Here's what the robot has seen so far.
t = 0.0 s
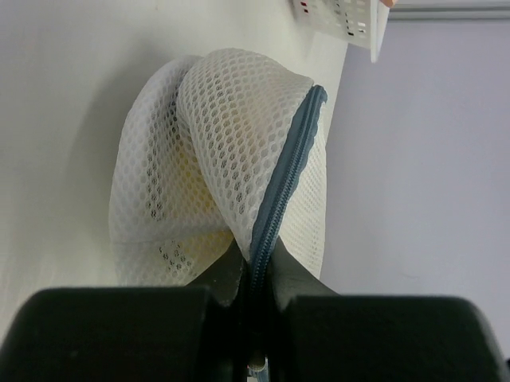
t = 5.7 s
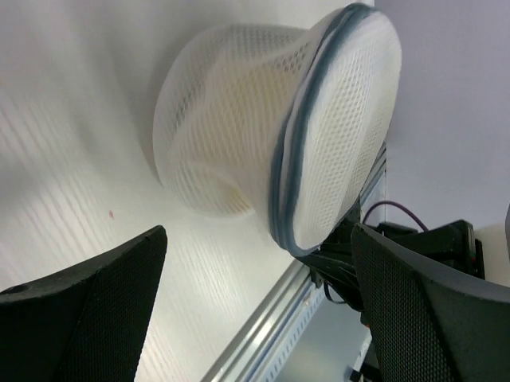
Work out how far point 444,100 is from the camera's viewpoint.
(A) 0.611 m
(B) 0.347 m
(A) 0.611 m
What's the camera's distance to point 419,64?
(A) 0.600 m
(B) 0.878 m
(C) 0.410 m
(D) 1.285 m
(A) 0.600 m
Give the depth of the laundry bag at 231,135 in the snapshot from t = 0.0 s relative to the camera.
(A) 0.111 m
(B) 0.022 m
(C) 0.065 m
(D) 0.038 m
(A) 0.111 m
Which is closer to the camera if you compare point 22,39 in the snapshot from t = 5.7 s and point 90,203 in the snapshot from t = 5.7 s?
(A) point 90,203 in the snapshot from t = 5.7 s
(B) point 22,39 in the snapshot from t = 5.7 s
(B) point 22,39 in the snapshot from t = 5.7 s
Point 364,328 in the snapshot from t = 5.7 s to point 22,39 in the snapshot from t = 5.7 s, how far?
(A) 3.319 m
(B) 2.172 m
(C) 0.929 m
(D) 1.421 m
(C) 0.929 m
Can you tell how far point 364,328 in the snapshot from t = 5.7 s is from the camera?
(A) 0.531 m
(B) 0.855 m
(B) 0.855 m
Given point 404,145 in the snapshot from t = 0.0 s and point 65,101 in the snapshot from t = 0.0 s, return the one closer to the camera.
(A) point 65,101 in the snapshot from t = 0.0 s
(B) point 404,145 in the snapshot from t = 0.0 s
(A) point 65,101 in the snapshot from t = 0.0 s
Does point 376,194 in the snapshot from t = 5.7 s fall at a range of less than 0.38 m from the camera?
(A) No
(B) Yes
(A) No
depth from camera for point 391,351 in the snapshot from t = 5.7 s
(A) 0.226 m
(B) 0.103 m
(B) 0.103 m
